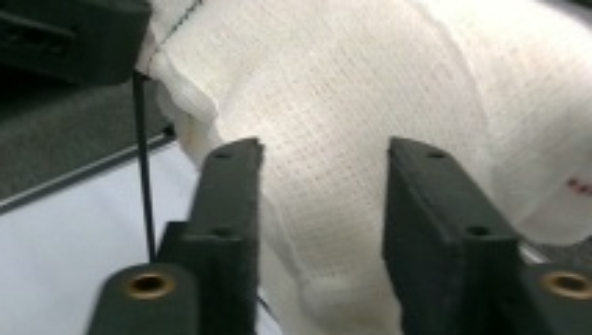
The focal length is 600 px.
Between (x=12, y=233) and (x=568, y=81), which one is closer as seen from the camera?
(x=568, y=81)

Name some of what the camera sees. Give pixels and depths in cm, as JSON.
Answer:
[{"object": "cloth", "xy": [380, 53], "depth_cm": 14.6}]

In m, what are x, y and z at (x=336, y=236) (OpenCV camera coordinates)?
(0.009, 0.016, 0.146)

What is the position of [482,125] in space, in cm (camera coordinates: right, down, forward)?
(4.2, -1.0, 13.9)

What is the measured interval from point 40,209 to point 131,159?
0.281ft

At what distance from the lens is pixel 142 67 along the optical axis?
171 millimetres

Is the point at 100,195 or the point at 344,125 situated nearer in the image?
the point at 344,125

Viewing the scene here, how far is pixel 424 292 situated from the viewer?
3.26 inches

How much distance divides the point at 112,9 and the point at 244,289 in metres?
0.10

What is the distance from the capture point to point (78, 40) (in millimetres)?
149

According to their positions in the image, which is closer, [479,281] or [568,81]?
[479,281]

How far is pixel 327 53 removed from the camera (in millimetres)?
151

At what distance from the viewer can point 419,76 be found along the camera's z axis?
142mm

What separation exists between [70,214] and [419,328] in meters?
0.40

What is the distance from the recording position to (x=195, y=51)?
165mm

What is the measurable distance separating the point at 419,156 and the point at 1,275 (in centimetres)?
37.3

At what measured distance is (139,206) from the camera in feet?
1.48

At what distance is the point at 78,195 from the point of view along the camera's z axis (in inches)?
17.87
